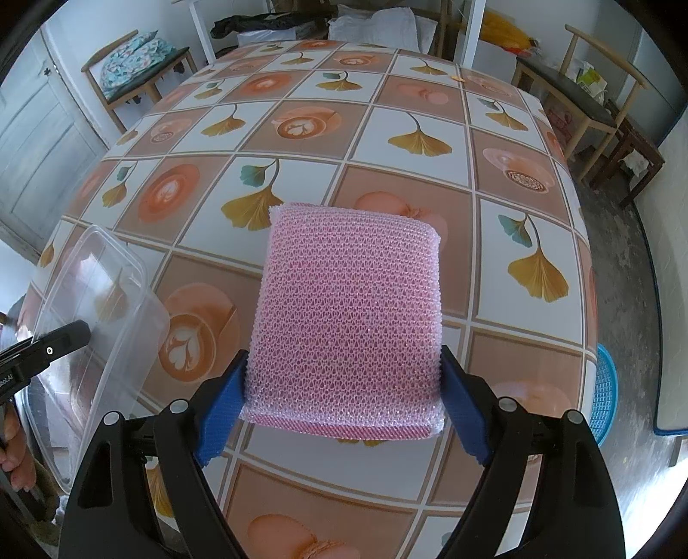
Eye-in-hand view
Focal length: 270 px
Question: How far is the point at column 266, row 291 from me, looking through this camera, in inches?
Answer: About 4.3 in from the camera.

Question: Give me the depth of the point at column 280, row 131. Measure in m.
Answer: About 0.203 m from the camera.

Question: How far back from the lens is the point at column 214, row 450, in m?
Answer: Maybe 0.064 m.

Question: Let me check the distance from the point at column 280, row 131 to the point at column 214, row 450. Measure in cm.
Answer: 23.4 cm

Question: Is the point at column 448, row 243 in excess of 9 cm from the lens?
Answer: Yes.

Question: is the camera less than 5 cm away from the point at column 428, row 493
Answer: No.

